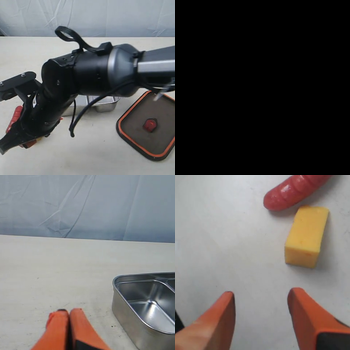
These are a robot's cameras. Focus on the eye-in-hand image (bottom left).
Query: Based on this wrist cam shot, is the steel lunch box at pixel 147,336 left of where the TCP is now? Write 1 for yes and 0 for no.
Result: 0
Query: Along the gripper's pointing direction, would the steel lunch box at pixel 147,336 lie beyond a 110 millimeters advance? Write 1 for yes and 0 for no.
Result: 1
